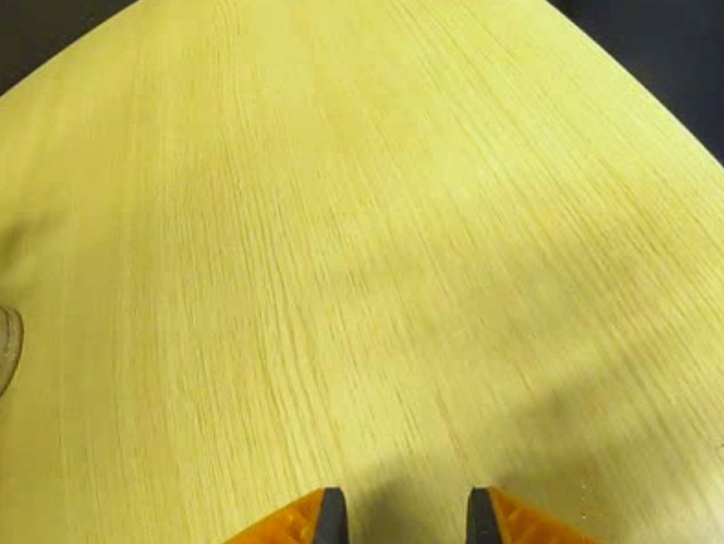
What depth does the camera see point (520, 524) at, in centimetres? 12.1 cm
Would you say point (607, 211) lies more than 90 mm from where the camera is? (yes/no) yes
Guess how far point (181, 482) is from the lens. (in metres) 0.250 m
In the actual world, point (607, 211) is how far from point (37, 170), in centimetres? 47.2 cm
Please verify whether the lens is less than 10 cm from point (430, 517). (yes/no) no
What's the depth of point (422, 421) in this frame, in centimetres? 21.7 cm
